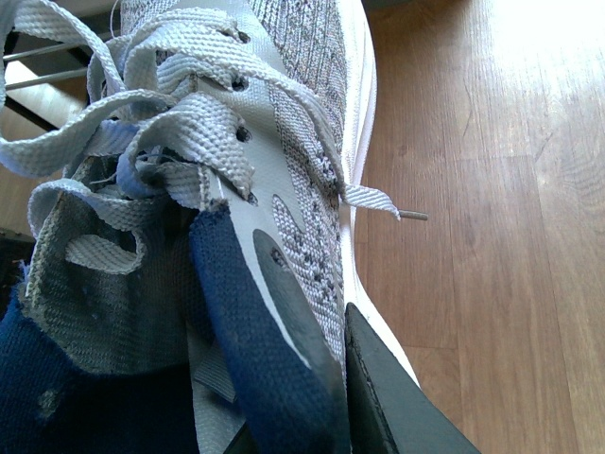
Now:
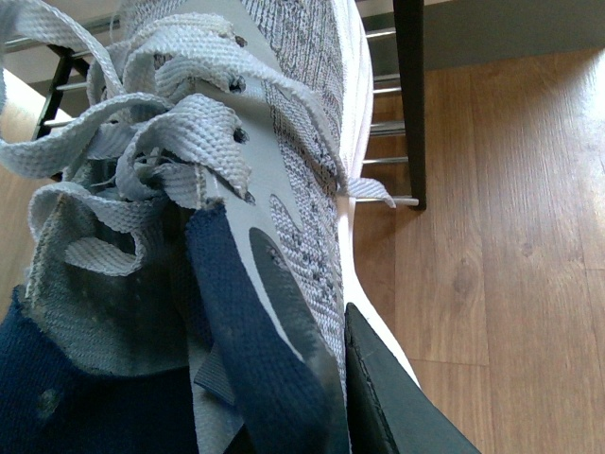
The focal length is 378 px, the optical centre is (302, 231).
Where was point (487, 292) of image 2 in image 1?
[486, 290]
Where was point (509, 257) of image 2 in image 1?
[509, 255]
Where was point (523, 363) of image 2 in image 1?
[523, 363]
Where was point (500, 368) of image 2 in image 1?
[500, 367]
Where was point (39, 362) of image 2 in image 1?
on the gripper
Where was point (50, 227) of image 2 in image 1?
moved
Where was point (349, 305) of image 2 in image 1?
on the gripper
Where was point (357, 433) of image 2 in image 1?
on the gripper
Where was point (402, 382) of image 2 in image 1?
on the gripper
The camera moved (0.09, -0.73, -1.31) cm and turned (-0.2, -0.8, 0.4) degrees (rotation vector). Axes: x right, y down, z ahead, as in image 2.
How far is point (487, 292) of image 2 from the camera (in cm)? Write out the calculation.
Same point in image 1: (486, 290)
Lens distortion: small
With the camera's turn undone = (486, 290) rotated by (0.2, 0.8, -0.4) degrees = (493, 288)
Parallax in x = 493 − 487 = 6 px, too small to triangulate
Depth by eye ≈ 47.3 cm
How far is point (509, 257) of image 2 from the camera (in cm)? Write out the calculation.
Same point in image 1: (509, 255)
Lens distortion: small
With the camera's turn undone = (509, 255) rotated by (0.2, 0.8, -0.4) degrees = (516, 252)
Parallax in x = 516 − 509 = 7 px, too small to triangulate
Depth by eye ≈ 47.8 cm
